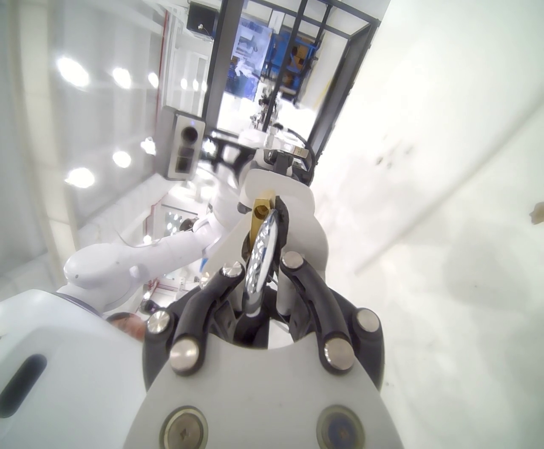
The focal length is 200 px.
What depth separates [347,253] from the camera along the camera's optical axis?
29.0 centimetres

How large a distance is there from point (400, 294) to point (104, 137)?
4986 millimetres

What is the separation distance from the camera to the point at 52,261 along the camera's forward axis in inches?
141.86

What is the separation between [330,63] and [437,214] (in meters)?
3.840

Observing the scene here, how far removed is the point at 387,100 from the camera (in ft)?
0.936

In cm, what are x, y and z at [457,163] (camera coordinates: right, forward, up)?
(16.0, 16.3, 4.5)

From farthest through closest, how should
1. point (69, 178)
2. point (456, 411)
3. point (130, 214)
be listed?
1. point (130, 214)
2. point (69, 178)
3. point (456, 411)

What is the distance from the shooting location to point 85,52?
289.9 centimetres

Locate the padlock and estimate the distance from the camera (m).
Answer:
(259, 209), 0.114 m

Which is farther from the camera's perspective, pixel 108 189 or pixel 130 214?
pixel 130 214

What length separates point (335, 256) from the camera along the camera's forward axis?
32.0 cm

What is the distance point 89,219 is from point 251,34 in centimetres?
465.5

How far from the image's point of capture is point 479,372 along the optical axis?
0.359 ft

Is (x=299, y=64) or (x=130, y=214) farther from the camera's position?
(x=130, y=214)

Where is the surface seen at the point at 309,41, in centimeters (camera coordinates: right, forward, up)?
(75.3, 354.6, 316.2)

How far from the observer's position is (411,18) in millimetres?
265

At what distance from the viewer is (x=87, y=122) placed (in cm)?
332.0

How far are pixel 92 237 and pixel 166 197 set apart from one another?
1.891 m

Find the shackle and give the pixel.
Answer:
(257, 250)
